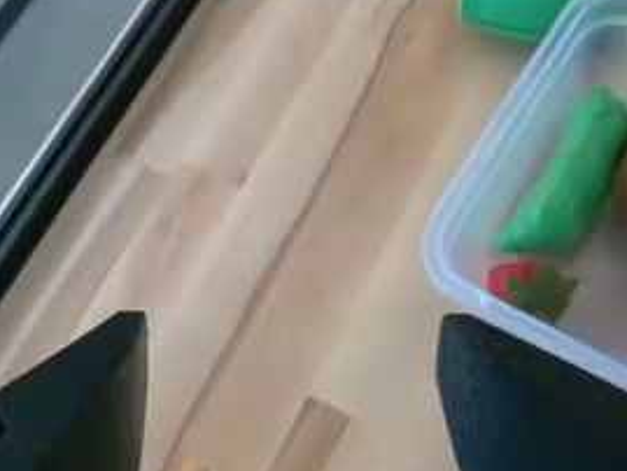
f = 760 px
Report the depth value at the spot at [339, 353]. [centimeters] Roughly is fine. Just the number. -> 37
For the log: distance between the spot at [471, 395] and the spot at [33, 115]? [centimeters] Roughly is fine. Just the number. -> 186
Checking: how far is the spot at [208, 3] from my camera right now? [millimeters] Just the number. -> 482
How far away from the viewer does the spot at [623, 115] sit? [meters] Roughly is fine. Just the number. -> 0.36
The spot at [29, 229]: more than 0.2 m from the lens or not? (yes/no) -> Yes
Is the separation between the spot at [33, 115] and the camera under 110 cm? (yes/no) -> No
